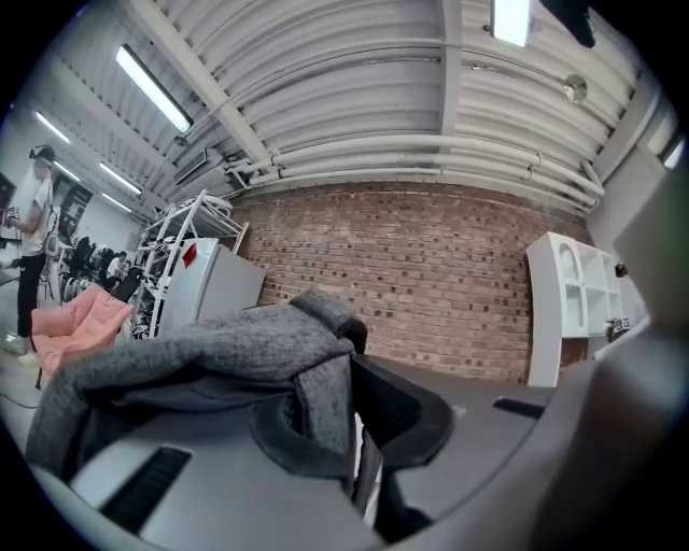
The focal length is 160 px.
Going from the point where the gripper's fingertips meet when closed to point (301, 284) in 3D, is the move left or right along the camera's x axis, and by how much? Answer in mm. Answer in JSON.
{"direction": "left", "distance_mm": 344}

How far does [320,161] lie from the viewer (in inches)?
52.02

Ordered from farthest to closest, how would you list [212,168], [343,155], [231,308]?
[212,168] > [343,155] > [231,308]

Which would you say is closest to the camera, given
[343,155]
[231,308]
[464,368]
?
[464,368]

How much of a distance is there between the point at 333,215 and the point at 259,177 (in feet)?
3.444

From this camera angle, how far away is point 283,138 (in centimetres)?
142.8

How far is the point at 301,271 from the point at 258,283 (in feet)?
1.283

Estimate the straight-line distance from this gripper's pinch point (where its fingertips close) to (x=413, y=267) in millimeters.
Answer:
1098

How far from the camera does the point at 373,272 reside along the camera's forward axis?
1160 mm

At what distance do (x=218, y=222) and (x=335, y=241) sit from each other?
1265 millimetres

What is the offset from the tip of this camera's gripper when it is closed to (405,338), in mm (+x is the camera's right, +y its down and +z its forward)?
(389, 353, 854)

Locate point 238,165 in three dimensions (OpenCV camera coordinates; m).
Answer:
(-1.283, -1.352, 1.560)

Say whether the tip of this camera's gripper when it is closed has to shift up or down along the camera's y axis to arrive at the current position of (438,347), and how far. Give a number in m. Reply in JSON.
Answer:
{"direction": "down", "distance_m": 0.399}

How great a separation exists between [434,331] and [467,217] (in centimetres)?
93.4

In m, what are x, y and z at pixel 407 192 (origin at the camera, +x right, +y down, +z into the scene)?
(0.571, -0.741, 1.298)

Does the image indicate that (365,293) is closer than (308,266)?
Yes

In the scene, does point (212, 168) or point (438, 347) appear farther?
point (212, 168)

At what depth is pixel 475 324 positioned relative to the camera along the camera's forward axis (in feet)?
2.809

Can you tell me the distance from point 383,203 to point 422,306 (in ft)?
2.964

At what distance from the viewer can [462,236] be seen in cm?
104.8

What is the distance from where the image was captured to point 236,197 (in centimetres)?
212.7

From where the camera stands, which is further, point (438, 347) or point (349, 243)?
point (349, 243)

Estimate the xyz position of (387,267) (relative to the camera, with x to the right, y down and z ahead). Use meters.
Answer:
(0.314, -0.056, 1.143)

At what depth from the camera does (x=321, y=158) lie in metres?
1.354

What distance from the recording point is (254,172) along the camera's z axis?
1.647 meters

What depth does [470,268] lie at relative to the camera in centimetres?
96.5

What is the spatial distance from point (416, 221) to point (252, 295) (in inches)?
57.38
